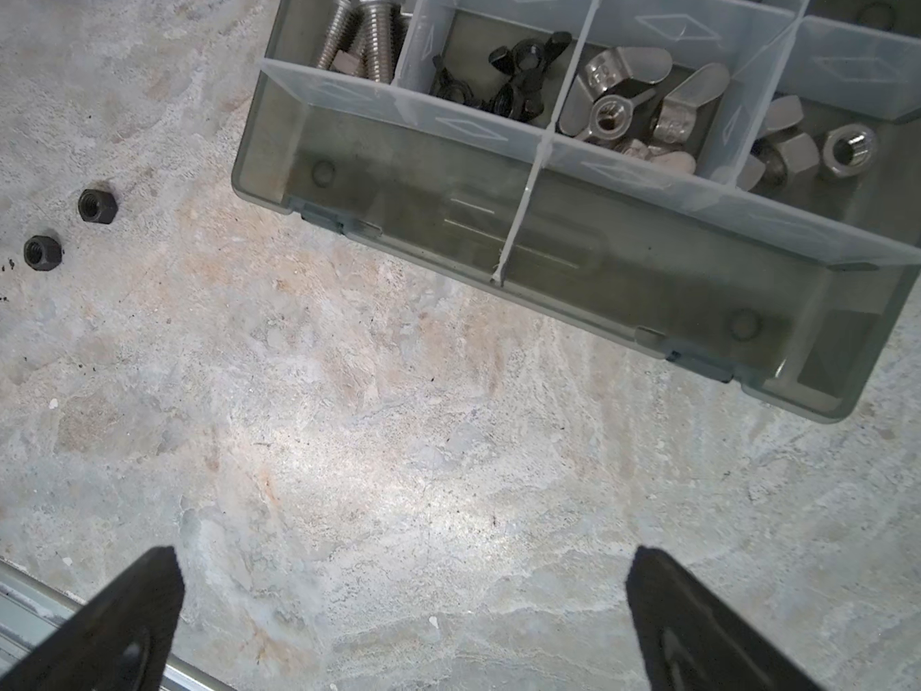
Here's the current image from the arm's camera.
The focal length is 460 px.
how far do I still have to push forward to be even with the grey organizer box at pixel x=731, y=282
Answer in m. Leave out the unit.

0.149

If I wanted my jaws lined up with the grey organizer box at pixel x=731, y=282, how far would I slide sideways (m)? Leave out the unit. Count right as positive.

0.168

